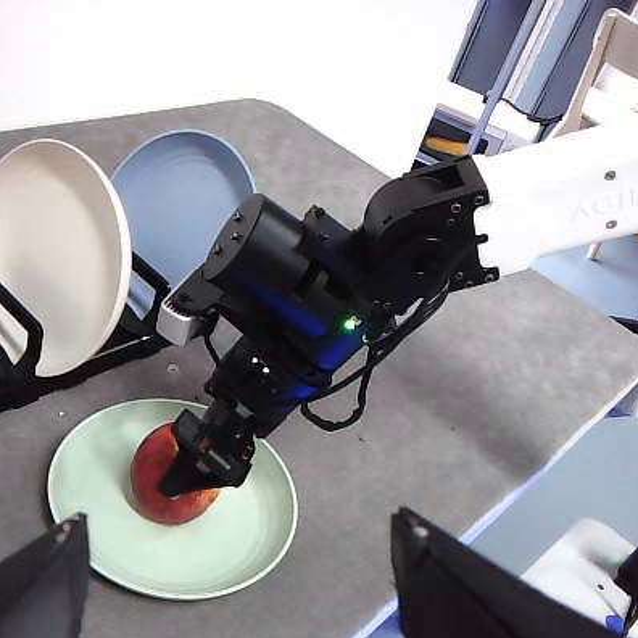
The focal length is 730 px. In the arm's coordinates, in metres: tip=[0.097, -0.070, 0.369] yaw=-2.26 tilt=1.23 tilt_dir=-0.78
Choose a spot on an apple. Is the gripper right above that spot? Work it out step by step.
Apple: pixel (153, 493)
Where the gripper would land: below the picture
Gap right in the picture: about 0.009 m
Gap up in the picture: about 0.290 m
Picture right, in the arm's axes = (cos(yaw), sin(yaw)) = (cos(-2.26), sin(-2.26)) = (-0.636, -0.772)
Picture up, in the arm's axes = (-sin(yaw), cos(yaw)) = (0.772, -0.636)
Move = gap right * picture right + gap up * picture up = 0.009 * (-0.636, -0.772) + 0.290 * (0.772, -0.636) = (0.218, -0.191) m
Target = tip + move = (0.097, -0.070) + (0.218, -0.191) = (0.315, -0.261) m
Distance to move = sqrt(0.218^2 + (-0.191)^2) = 0.290 m
Lined up (within 0.02 m)? 0.290 >= 0.02, so no
